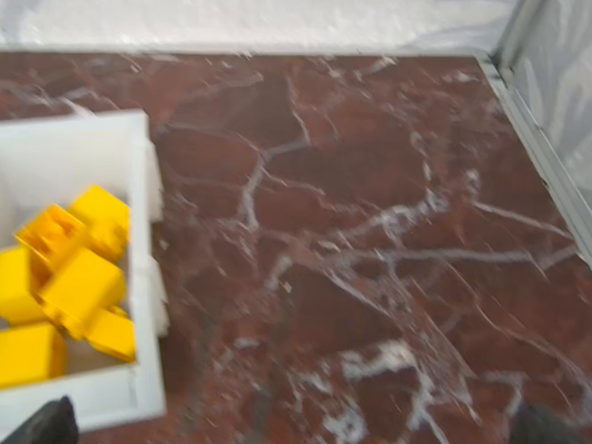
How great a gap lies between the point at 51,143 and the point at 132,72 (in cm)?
18.2

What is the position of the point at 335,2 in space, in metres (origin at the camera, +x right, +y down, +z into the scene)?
(0.045, -0.244, 0.501)

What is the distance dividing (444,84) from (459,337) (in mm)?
276

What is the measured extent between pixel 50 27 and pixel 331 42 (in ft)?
1.099

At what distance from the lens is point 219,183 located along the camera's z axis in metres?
0.384

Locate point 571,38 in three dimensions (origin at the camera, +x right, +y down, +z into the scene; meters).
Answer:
(0.297, -0.187, 0.466)

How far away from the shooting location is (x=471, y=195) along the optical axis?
39.8 centimetres

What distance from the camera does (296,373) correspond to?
30.4cm

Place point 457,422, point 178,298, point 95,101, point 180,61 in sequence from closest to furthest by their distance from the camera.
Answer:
point 457,422 → point 178,298 → point 95,101 → point 180,61

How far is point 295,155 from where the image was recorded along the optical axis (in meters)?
0.409

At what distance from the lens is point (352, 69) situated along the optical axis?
487mm

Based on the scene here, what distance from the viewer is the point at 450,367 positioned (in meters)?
0.314

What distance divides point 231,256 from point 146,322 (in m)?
0.110

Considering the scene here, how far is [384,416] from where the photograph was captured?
295mm

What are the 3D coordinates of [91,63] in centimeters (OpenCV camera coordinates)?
(-22.3, -16.2, 46.0)

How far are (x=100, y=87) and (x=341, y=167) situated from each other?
0.849 ft

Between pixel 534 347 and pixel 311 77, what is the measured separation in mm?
313

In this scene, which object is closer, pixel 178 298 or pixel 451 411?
pixel 451 411

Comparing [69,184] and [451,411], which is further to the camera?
[69,184]

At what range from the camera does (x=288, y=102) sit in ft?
1.475

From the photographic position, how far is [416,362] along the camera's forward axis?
1.030 ft

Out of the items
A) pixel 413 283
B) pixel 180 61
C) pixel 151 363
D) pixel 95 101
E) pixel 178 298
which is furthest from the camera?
pixel 180 61

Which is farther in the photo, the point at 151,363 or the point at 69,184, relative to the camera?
the point at 69,184
